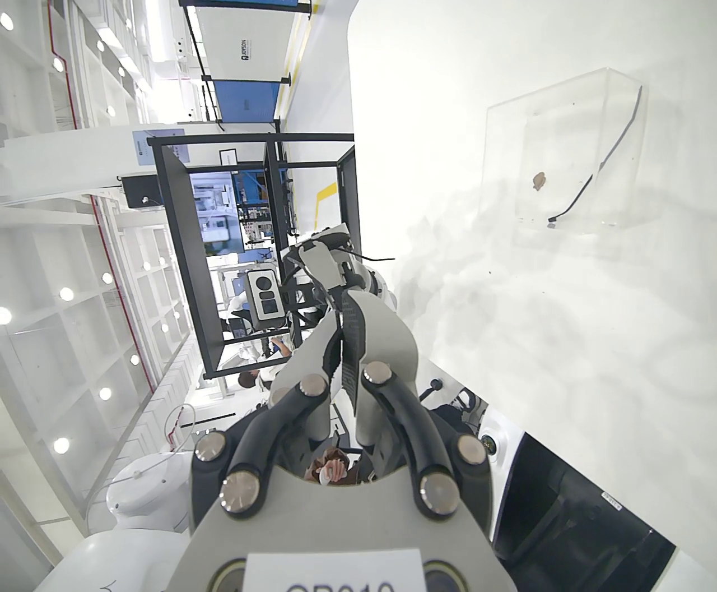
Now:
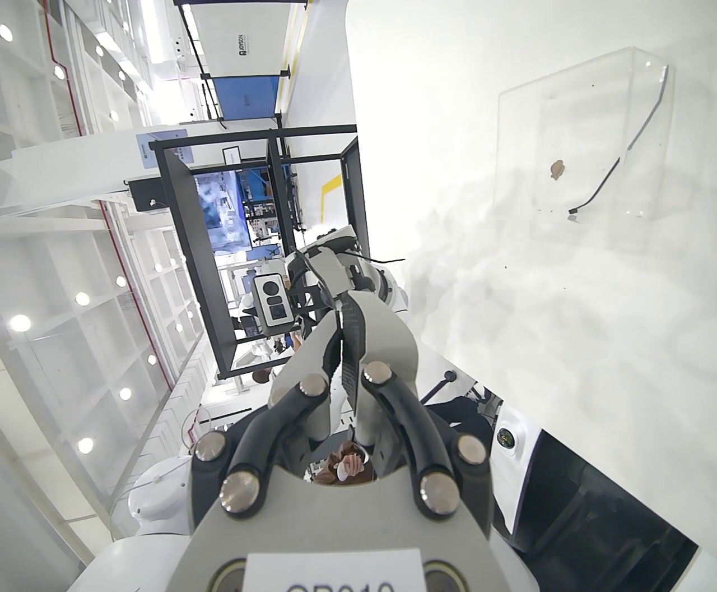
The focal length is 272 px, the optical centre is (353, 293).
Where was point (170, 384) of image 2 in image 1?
[152, 386]
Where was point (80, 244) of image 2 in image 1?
[68, 238]
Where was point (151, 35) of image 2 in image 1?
[154, 33]
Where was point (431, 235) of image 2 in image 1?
[420, 240]
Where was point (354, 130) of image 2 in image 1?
[351, 139]
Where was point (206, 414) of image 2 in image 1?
[188, 418]
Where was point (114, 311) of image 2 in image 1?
[98, 308]
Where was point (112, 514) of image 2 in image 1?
[86, 518]
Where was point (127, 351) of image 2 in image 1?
[109, 349]
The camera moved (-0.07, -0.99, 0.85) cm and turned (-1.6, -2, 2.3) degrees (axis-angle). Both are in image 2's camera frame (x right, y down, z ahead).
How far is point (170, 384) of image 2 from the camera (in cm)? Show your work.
Same point in image 1: (152, 386)
Lens distortion: small
Without the rotation = (152, 386) rotated by (1.6, 2, -2.3) degrees = (172, 383)
Parallax in x = 172 − 170 = 2 px, too small to triangulate
Estimated depth ≈ 436.3 cm
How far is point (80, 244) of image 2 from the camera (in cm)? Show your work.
Same point in image 1: (68, 238)
Lens distortion: too large to triangulate
Estimated depth ≈ 335.6 cm
